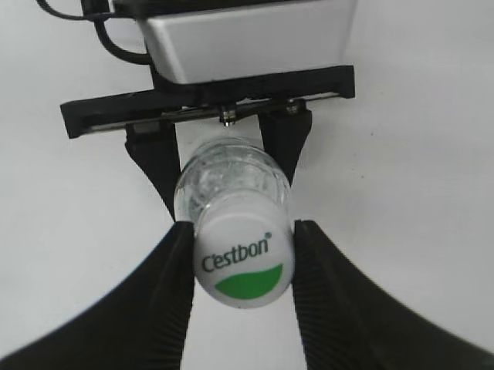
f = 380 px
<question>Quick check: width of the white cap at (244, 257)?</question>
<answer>28 millimetres</answer>
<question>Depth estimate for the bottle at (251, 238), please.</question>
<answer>104 millimetres</answer>
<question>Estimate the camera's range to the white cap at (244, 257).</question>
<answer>106 millimetres</answer>
